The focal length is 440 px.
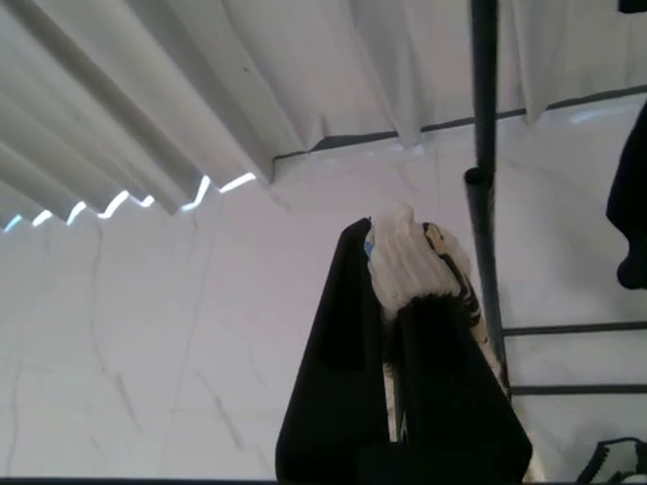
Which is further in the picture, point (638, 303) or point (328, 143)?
point (328, 143)

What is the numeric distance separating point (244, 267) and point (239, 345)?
0.869ft

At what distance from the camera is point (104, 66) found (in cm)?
122.2

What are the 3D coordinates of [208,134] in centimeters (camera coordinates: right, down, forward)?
(-38.2, -36.0, 147.1)

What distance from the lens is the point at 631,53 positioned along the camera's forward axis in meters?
1.191

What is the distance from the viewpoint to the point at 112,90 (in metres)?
1.347

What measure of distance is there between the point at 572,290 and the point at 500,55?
0.673 metres

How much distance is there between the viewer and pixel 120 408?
1.345 m

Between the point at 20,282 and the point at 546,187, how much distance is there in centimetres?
196.2

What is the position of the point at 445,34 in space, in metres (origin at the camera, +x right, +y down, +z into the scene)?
(0.332, -0.567, 1.180)

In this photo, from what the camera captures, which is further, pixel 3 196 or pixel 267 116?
pixel 3 196

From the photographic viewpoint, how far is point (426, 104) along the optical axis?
55.19 inches

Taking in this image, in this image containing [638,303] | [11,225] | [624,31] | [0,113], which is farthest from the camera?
[11,225]

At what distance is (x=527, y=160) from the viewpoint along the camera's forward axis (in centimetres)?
129.1

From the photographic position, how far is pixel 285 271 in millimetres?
1400

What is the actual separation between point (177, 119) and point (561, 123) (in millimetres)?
1194

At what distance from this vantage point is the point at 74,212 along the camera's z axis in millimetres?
1856

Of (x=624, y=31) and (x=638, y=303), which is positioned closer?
(x=638, y=303)

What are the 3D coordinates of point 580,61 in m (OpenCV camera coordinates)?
(0.740, -0.522, 1.232)

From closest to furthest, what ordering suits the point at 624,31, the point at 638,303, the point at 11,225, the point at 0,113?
the point at 638,303 → the point at 624,31 → the point at 0,113 → the point at 11,225

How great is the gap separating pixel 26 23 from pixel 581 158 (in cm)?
154.0

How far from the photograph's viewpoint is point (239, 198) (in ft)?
5.294

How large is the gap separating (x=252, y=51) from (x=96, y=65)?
0.453m
